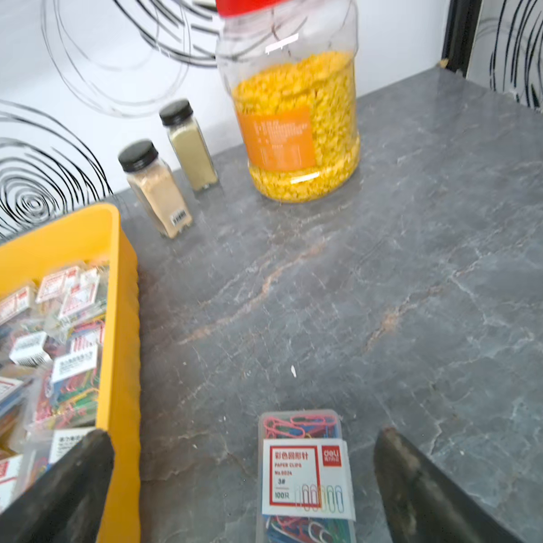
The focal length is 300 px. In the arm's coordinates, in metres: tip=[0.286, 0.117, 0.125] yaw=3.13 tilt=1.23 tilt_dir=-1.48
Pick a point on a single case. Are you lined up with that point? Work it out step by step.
Single case: pixel (306, 474)
Where the gripper would land if it went straight down: (295, 500)
Error right in the picture ≈ 0.007 m
Error up in the picture ≈ 0.011 m
Picture right, in the arm's axes = (cos(yaw), sin(yaw)) = (cos(3.13), sin(3.13)) = (-1.000, 0.012)
Picture up, in the arm's axes = (-sin(yaw), cos(yaw)) = (-0.012, -1.000)
Move = error right · picture right + error up · picture up = 0.007 · (-1.000, 0.012) + 0.011 · (-0.012, -1.000) = (-0.007, -0.011) m
Goal = tip + move = (0.286, 0.117) + (-0.007, -0.011) = (0.279, 0.106) m
Length of the move = √((-0.007)² + (-0.011)²) = 0.013 m
Lined up (within 0.02 m)? 0.013 < 0.02, so yes
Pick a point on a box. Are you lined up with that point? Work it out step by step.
Box: pixel (126, 329)
Where the gripper would land if it went straight down: (295, 500)
Error right in the picture ≈ -0.131 m
Error up in the picture ≈ 0.116 m
Picture right, in the arm's axes = (cos(yaw), sin(yaw)) = (cos(3.13), sin(3.13)) = (-1.000, 0.012)
Picture up, in the arm's axes = (-sin(yaw), cos(yaw)) = (-0.012, -1.000)
Move = error right · picture right + error up · picture up = -0.131 · (-1.000, 0.012) + 0.116 · (-0.012, -1.000) = (0.130, -0.118) m
Goal = tip + move = (0.286, 0.117) + (0.130, -0.118) = (0.416, -0.001) m
Length of the move = √(0.130² + (-0.118)²) = 0.176 m
Lined up (within 0.02 m)? 0.176 ≥ 0.02, so no
